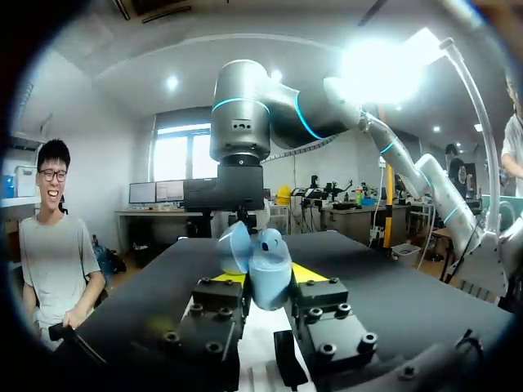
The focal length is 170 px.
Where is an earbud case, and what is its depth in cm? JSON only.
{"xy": [269, 268], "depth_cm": 9.1}
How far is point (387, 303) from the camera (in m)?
0.20
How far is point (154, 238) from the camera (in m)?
2.43
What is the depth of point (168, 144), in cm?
266.6
